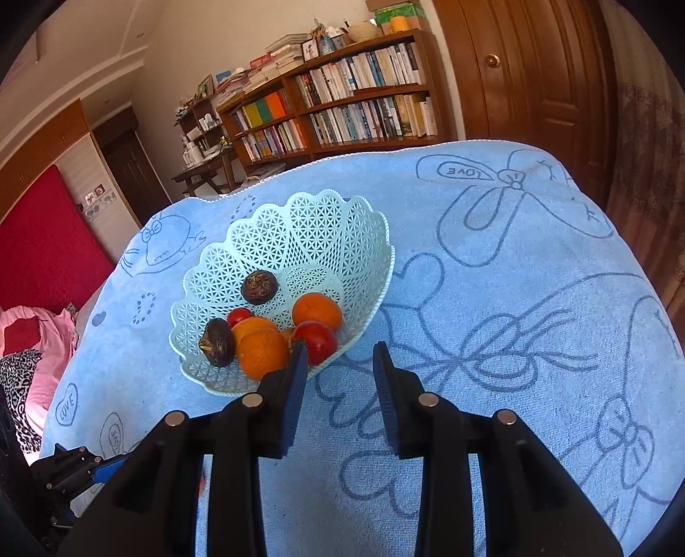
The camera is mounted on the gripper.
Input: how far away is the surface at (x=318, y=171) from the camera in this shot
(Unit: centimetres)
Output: Depth: 44.0 cm.
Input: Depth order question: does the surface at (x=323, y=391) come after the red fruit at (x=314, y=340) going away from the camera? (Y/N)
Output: Y
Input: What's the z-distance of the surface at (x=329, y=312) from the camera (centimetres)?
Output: The surface at (x=329, y=312) sits about 19.5 cm away.
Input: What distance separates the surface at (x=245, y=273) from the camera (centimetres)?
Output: Approximately 28.8 cm.
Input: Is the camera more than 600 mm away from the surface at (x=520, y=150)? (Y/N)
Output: N
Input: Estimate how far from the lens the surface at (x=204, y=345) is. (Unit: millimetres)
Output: 183 mm or so.
